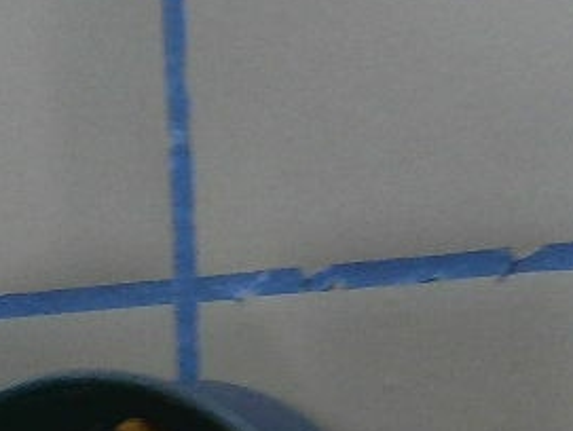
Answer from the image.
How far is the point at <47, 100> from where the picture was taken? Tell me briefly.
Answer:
About 42.1 cm from the camera.
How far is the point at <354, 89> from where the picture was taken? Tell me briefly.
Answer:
About 37.9 cm from the camera.
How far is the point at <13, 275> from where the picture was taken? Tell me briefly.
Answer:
About 41.5 cm from the camera.
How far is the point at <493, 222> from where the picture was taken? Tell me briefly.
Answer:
About 35.6 cm from the camera.
